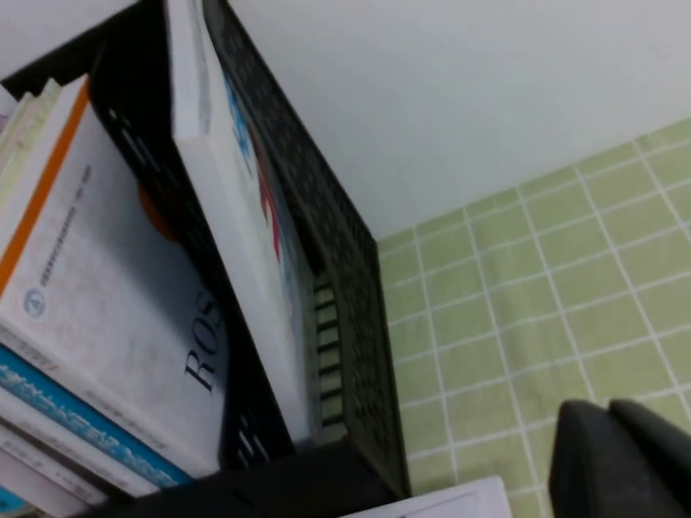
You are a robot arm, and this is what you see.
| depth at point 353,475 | 35.3 cm |
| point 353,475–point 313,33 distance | 27.9 cm |
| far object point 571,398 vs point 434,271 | point 434,271 |
